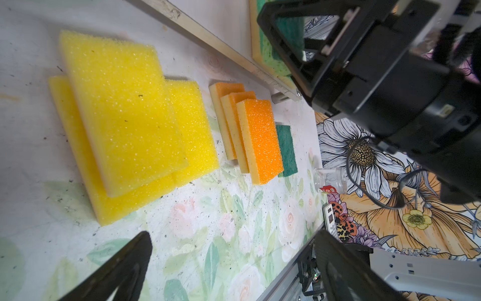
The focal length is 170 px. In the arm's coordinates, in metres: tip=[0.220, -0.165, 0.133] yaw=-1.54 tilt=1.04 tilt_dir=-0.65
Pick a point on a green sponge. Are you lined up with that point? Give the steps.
Green sponge: at (284, 136)
Where the gripper would land if lowered vertically: (144, 221)
Error right in the image ≈ 0.292 m
Error up in the image ≈ 0.149 m
Image right, in the arm's axes = (cos(yaw), sin(yaw)) = (cos(-1.54), sin(-1.54)) = (0.031, -1.000)
Image up, in the arm's axes = (-sin(yaw), cos(yaw)) = (1.000, 0.031)
Move = error right · image right + error up · image up = 0.292 · (0.031, -1.000) + 0.149 · (1.000, 0.031) = (0.158, -0.287) m
Target = tip + move = (0.220, -0.165) + (0.158, -0.287) = (0.378, -0.452) m
Length of the move = √(0.158² + (-0.287)²) = 0.328 m
Lined up (within 0.02 m)? 0.328 ≥ 0.02, so no
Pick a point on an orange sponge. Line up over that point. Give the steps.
Orange sponge: at (256, 116)
Where the gripper would land if lowered vertically: (144, 221)
Error right in the image ≈ 0.116 m
Error up in the image ≈ 0.126 m
Image right, in the arm's axes = (cos(yaw), sin(yaw)) = (cos(-1.54), sin(-1.54)) = (0.031, -1.000)
Image up, in the arm's axes = (-sin(yaw), cos(yaw)) = (1.000, 0.031)
Move = error right · image right + error up · image up = 0.116 · (0.031, -1.000) + 0.126 · (1.000, 0.031) = (0.130, -0.112) m
Target = tip + move = (0.220, -0.165) + (0.130, -0.112) = (0.350, -0.277) m
Length of the move = √(0.130² + (-0.112)²) = 0.172 m
Already lined up (within 0.02 m)? 0.172 ≥ 0.02, so no
